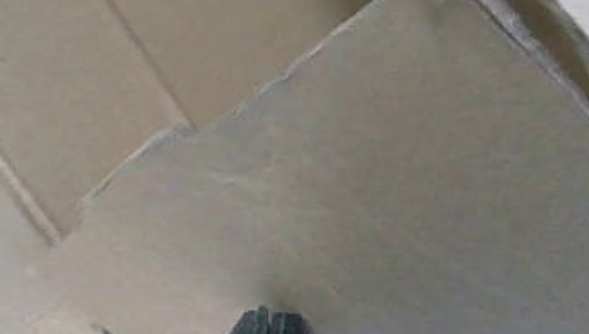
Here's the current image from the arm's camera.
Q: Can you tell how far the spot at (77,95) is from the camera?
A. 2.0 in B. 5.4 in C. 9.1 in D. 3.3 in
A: C.
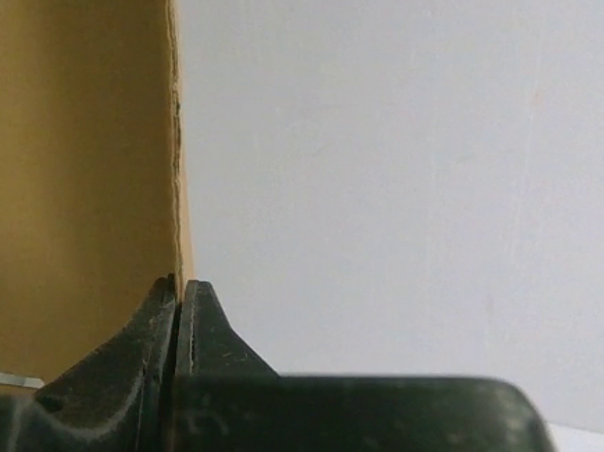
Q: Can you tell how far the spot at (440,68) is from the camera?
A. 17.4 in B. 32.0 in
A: A.
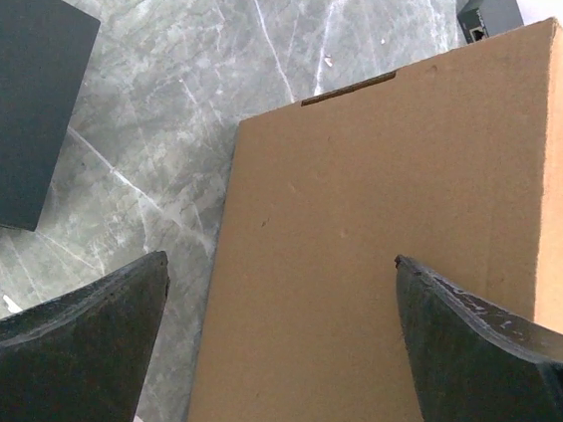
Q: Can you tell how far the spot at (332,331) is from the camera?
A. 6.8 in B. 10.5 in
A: A.
